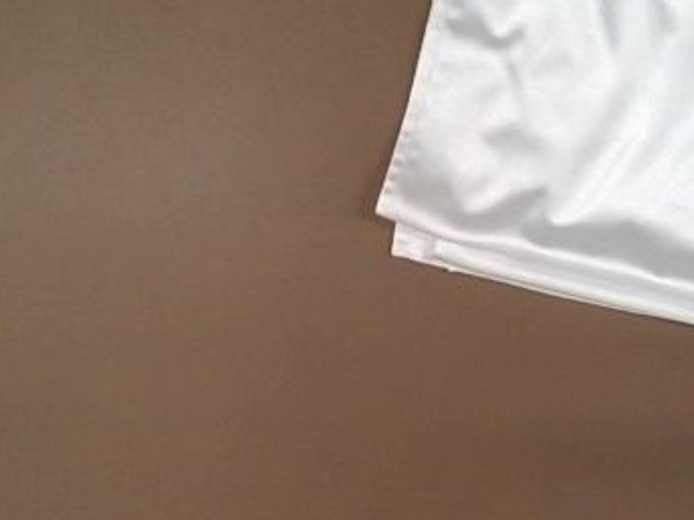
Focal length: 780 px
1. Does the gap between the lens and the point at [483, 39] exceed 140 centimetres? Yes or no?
No
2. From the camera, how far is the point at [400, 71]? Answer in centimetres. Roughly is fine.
60 centimetres
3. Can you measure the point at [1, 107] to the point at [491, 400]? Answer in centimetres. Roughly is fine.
44 centimetres
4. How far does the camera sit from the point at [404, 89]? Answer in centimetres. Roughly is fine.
60 centimetres
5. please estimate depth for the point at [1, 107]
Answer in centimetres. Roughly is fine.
62 centimetres
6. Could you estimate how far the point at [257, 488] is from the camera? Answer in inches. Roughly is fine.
24 inches
